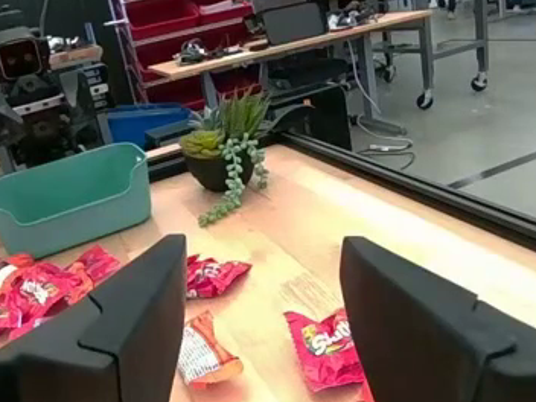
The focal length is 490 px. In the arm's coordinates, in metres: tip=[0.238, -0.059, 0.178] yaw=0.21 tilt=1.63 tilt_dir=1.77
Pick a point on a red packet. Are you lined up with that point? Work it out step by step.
Red packet: at (320, 338)
Going straight down, the gripper lands: below the picture
Offset right in the picture ≈ 0.019 m
Offset up in the picture ≈ 0.187 m
Picture right, in the arm's axes = (cos(yaw), sin(yaw)) = (cos(0.21), sin(0.21)) = (0.978, 0.208)
Picture up, in the arm's axes = (-sin(yaw), cos(yaw)) = (-0.208, 0.978)
Move = offset right × picture right + offset up × picture up = 0.019 × (0.978, 0.208) + 0.187 × (-0.208, 0.978) = (-0.020, 0.187) m
Target = tip + move = (0.238, -0.059) + (-0.020, 0.187) = (0.218, 0.128) m
Distance to move = √((-0.020)² + 0.187²) = 0.188 m
Lined up (within 0.02 m)? 0.188 ≥ 0.02, so no
